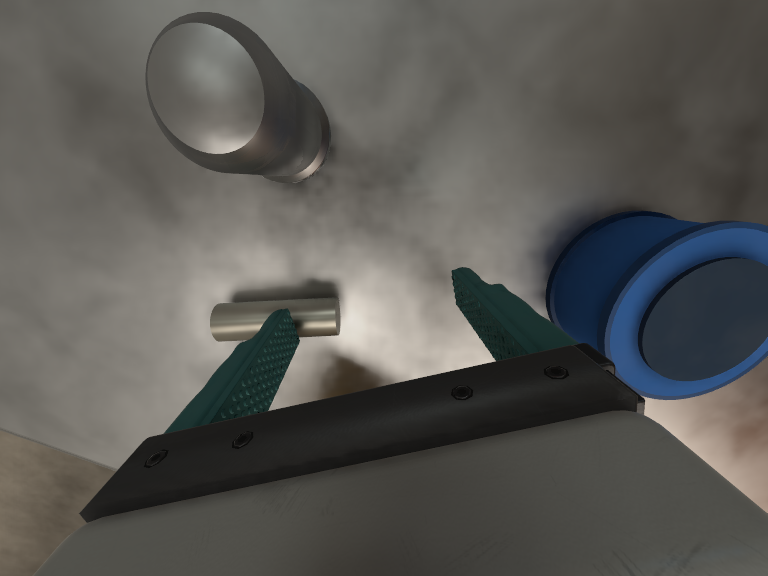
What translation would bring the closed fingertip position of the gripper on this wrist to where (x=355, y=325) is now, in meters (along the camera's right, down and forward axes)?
(-0.015, 0.016, 0.038)

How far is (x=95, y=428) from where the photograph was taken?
0.246 m

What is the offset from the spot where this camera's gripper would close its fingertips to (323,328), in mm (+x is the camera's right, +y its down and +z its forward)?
(-33, 15, 9)

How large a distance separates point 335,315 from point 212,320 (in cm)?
7.8

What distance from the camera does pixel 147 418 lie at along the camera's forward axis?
24.5 centimetres

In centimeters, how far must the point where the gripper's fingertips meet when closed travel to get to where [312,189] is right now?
8.4

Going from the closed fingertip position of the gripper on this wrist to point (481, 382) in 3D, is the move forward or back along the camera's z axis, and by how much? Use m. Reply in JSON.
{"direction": "back", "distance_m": 0.118}

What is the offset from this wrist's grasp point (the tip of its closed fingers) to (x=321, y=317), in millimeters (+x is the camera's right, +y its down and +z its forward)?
(-34, 7, 8)

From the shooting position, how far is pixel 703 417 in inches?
10.46

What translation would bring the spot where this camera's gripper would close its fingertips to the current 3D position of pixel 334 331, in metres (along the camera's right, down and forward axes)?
(-0.026, 0.017, 0.011)

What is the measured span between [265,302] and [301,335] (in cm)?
3.3

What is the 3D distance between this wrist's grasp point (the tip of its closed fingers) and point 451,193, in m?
0.089

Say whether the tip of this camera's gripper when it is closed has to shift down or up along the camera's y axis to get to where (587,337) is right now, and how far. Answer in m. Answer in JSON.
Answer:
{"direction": "down", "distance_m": 0.019}

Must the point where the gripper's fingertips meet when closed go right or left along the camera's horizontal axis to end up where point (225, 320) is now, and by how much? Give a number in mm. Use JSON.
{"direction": "left", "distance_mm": 95}

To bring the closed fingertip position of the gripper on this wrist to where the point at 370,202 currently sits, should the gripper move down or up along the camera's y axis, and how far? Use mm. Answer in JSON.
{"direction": "up", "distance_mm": 67}

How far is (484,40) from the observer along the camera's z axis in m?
0.167

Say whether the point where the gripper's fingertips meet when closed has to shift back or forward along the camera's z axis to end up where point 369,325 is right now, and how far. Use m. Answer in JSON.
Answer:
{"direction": "forward", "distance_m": 0.038}

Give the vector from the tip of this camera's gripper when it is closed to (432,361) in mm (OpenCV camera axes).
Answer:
(45, 46, 51)

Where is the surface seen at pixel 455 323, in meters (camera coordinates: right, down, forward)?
(0.054, 0.027, 0.225)
